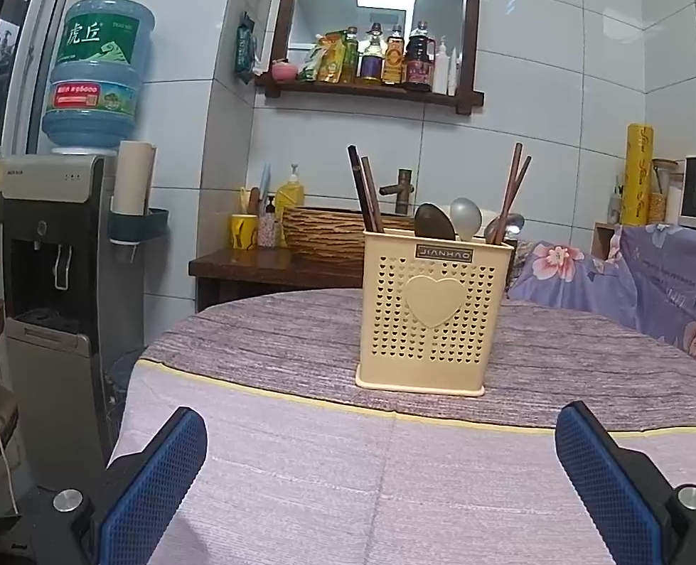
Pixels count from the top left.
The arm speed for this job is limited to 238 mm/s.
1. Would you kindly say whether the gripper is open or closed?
It is open.
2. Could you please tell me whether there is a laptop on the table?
No, there isn't.
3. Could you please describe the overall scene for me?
This is a tiled room with a cloth-covered round table holding a cream perforated container of chopsticks and spoons. Behind it are a water dispenser with a large blue bottle, a basin with a woven look, and a mirror with a shelf of bottles. A purple floral cover is on the right, and two blue-padded gripper fingers appear in the foreground.
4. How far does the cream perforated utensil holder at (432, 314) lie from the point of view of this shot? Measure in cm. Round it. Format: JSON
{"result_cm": 40}
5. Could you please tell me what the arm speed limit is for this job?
238 mm/s
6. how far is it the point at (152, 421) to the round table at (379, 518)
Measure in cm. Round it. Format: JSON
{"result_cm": 20}
